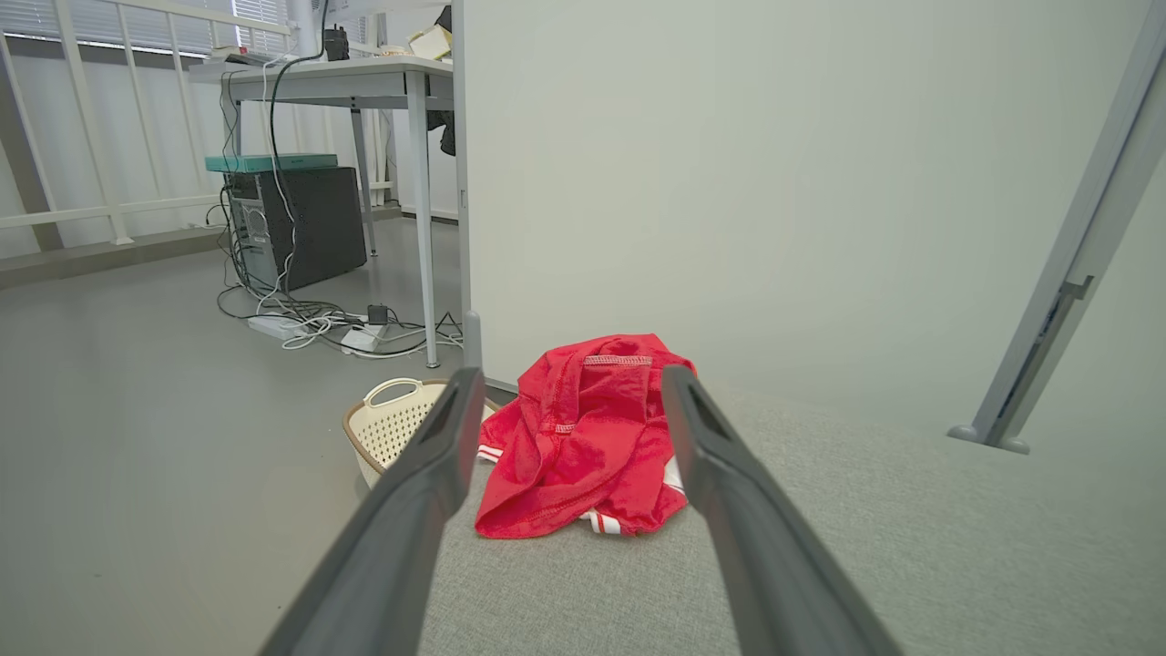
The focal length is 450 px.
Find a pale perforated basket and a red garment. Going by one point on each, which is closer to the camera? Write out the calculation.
Pale perforated basket: pixel (383, 425), depth ≈ 79.4 cm
Red garment: pixel (577, 443), depth ≈ 32.3 cm
Depths: 32.3 < 79.4
Answer: red garment
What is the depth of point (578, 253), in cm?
86.4
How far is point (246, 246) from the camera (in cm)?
156.9
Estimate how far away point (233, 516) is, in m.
0.773
